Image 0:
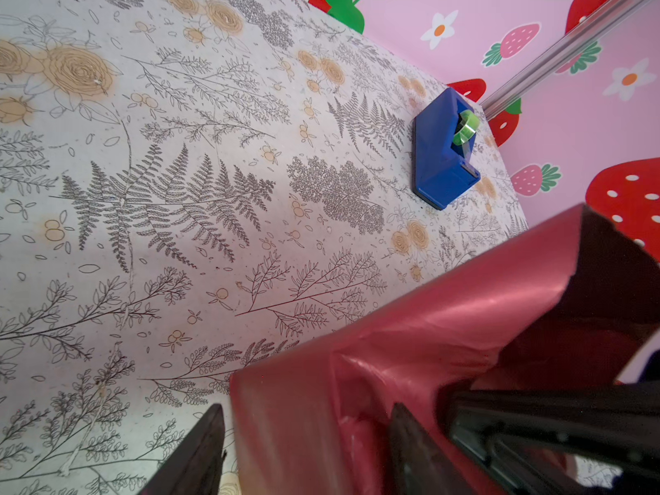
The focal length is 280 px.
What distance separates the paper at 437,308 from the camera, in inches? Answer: About 3.8 inches.
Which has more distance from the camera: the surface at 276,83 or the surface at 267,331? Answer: Probably the surface at 276,83.
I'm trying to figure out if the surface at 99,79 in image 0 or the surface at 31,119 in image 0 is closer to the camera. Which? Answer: It looks like the surface at 31,119 in image 0 is nearer.
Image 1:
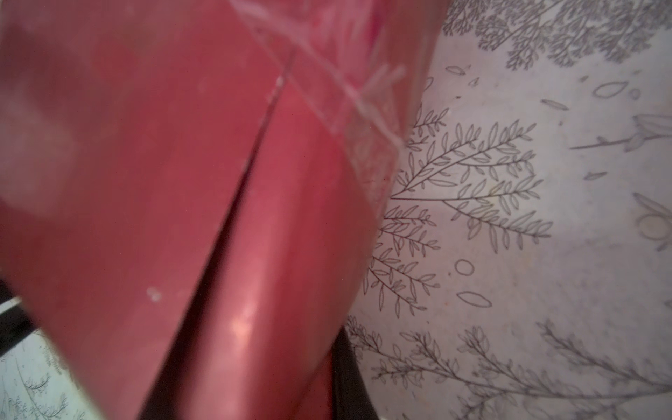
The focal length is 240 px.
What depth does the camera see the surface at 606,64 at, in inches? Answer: 3.2 inches or so.
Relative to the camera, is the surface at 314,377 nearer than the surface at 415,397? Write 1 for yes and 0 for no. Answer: 1
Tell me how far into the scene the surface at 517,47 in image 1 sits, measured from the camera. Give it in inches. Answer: About 3.6 inches from the camera.
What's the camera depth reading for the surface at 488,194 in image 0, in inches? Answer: Estimated at 21.8 inches.
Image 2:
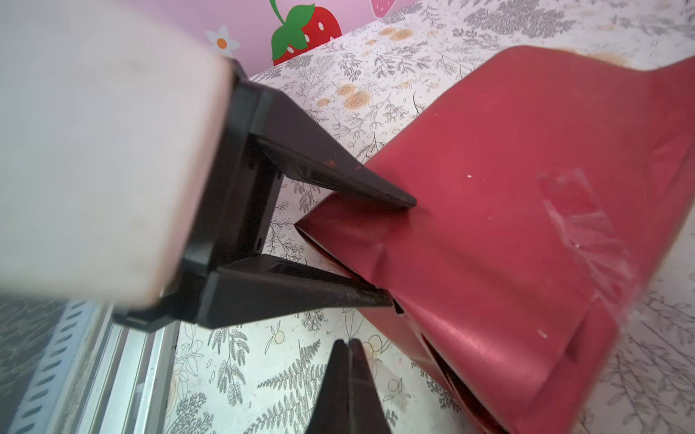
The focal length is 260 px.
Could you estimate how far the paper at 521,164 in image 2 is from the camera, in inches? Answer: About 4.9 inches.
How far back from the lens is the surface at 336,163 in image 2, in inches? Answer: Roughly 4.2 inches.
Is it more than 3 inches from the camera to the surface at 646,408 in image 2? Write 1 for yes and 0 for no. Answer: 1
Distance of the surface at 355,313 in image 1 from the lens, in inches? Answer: About 4.2 inches from the camera.
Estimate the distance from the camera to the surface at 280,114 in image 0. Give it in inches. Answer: About 12.1 inches from the camera.
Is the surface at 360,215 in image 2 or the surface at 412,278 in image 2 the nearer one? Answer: The surface at 412,278 in image 2 is nearer.
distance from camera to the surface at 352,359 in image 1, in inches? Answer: That's 2.9 inches.
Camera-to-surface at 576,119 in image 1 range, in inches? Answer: Roughly 3.3 inches from the viewpoint.
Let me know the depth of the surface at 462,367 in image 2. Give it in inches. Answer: That's 3.3 inches.
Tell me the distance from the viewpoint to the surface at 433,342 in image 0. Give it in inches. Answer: Somewhere near 3.9 inches.
